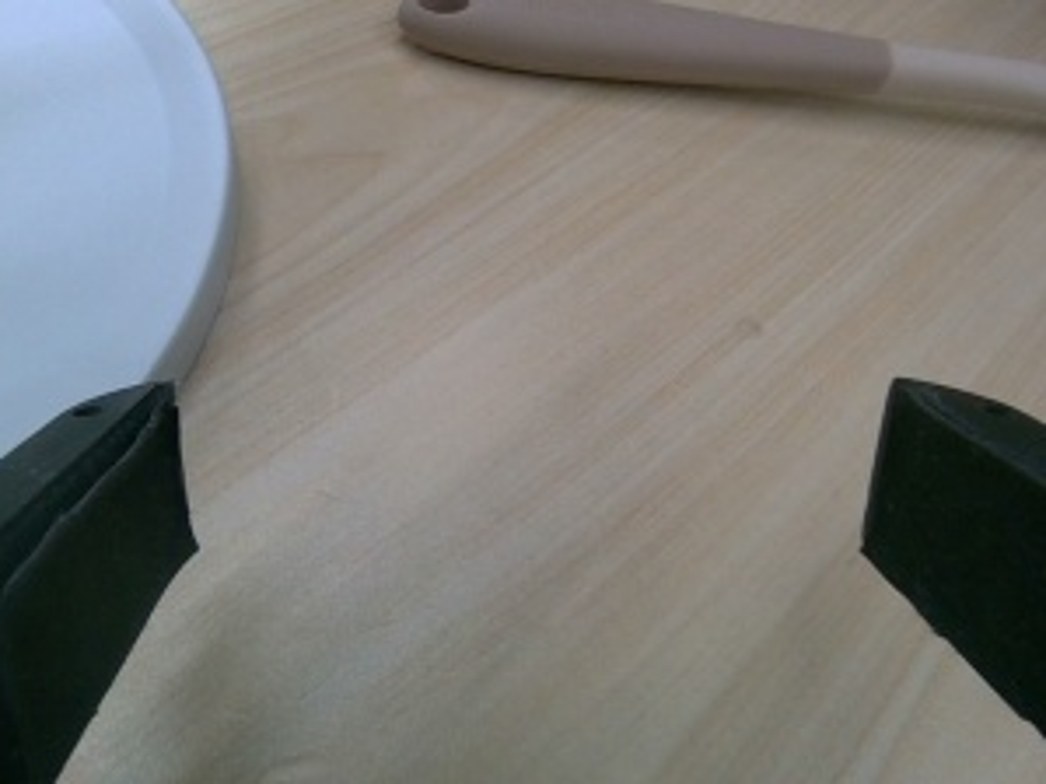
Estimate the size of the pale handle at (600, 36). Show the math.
True span ≈ 13.3 cm
Endpoints: (399, 14), (886, 68)
Span in pixels = √((886 - 399)² + (68 - 14)²) = 490 px
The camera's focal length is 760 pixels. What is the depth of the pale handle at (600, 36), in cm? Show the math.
Distance from the camera = focal length × true span / span in pixels = 760 × 13.3 / 490 = 20.6 cm
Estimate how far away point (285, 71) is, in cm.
19.0
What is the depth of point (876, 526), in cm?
9.2
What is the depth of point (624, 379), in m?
0.16
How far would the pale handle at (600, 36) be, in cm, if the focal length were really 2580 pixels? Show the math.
Distance from the camera = focal length × true span / span in pixels = 2580 × 13.3 / 490 = 70.0 cm
